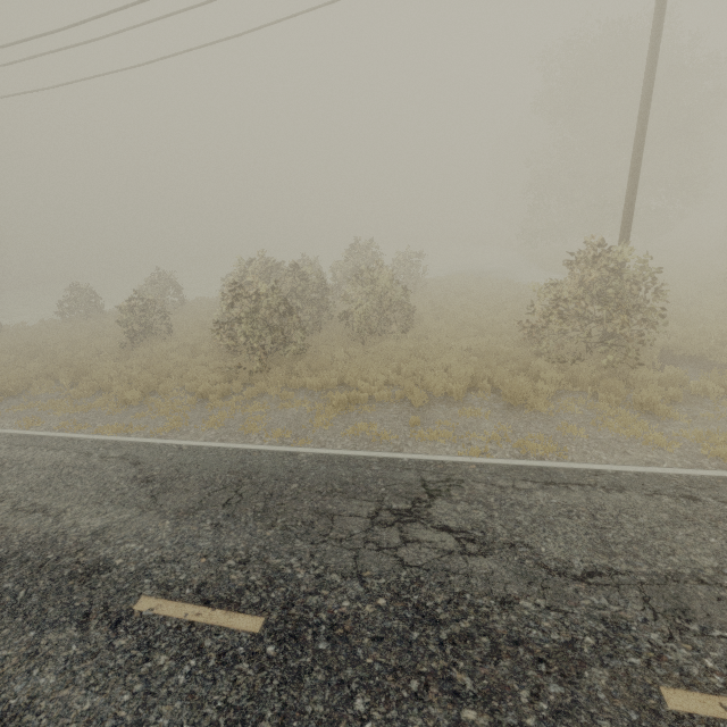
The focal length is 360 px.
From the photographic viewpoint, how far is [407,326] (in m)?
15.4

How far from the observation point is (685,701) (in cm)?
332

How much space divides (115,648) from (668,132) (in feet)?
113

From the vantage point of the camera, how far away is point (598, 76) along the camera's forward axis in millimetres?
25484

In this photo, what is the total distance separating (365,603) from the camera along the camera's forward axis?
4.43 m

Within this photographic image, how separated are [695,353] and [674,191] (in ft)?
68.4

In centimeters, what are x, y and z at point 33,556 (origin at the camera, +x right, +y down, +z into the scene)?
(-505, 295, 556)

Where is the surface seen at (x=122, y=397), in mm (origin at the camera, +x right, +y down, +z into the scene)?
(-7751, 1076, 11672)

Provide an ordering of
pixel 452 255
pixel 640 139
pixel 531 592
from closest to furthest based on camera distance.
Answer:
pixel 531 592 → pixel 640 139 → pixel 452 255

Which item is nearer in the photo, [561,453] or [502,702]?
[502,702]

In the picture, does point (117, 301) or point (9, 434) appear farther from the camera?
point (117, 301)

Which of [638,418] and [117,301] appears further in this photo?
[117,301]

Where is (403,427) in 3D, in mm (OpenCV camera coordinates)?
(953, 1517, 8594)

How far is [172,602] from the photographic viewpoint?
4.65 meters

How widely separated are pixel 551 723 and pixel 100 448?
955cm

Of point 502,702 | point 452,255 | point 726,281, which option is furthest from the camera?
point 452,255

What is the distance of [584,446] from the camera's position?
733cm

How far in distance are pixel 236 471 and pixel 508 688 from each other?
5459 mm

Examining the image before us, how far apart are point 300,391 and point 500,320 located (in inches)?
367

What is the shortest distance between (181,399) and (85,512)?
510 cm

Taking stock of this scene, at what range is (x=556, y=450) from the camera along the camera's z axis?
7211mm
